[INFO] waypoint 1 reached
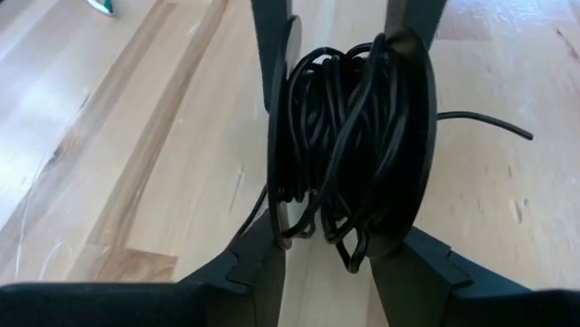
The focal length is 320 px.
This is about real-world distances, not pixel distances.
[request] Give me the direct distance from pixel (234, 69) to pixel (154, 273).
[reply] 0.117 m
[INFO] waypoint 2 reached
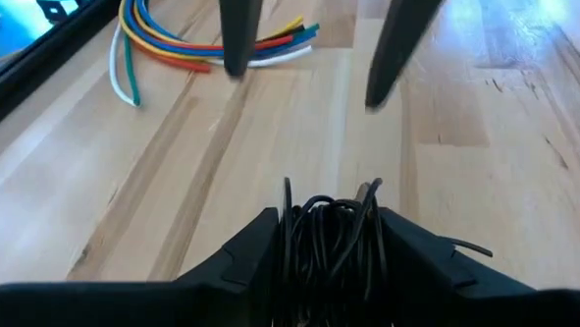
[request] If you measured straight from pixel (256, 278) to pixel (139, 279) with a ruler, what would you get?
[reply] 0.122 m
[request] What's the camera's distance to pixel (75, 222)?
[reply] 0.184 m
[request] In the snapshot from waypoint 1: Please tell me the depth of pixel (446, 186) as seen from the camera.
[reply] 0.131 m
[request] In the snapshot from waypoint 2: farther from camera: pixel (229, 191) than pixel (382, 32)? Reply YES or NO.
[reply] YES
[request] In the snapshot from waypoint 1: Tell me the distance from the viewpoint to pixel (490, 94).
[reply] 0.154 m
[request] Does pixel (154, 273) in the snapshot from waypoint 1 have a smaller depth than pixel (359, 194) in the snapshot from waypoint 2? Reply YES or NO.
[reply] YES
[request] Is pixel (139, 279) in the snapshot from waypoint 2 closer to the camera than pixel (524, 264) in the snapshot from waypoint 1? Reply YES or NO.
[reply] NO
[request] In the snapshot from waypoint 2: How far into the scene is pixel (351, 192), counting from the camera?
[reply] 0.179 m
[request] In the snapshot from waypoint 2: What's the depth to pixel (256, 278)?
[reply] 0.063 m
